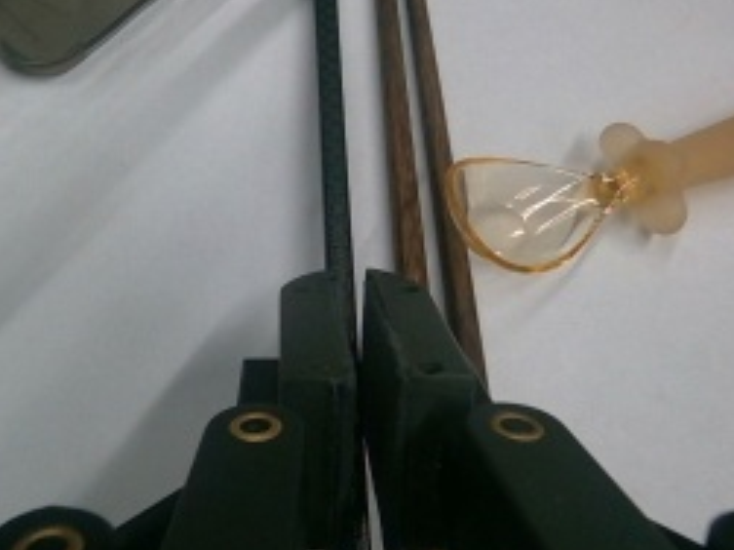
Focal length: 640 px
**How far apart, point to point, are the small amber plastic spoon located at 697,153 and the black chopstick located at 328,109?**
83 millimeters

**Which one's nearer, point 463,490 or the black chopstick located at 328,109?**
point 463,490

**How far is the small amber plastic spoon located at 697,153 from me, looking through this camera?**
152 millimeters

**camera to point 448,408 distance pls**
79 millimeters

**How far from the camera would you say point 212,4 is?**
158 millimeters

